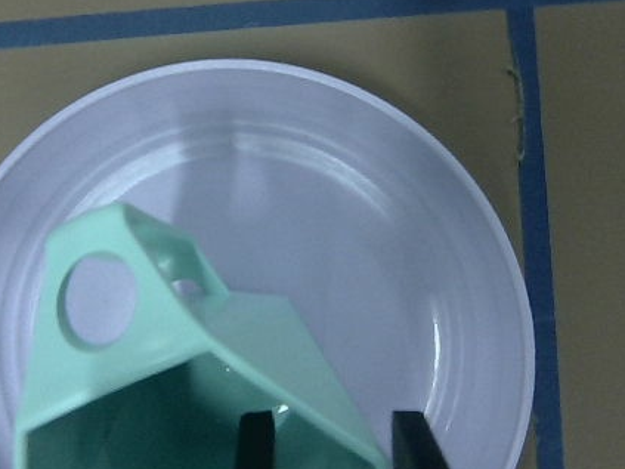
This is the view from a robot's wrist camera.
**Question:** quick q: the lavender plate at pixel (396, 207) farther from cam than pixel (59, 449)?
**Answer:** Yes

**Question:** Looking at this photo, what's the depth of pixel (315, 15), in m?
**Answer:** About 0.246 m

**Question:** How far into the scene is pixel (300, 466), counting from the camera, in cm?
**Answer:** About 19.6 cm

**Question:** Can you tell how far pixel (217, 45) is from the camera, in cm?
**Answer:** About 24.6 cm

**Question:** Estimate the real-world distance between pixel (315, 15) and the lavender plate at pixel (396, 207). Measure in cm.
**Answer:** About 7.5 cm

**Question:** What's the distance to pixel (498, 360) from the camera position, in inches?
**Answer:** About 9.3 in

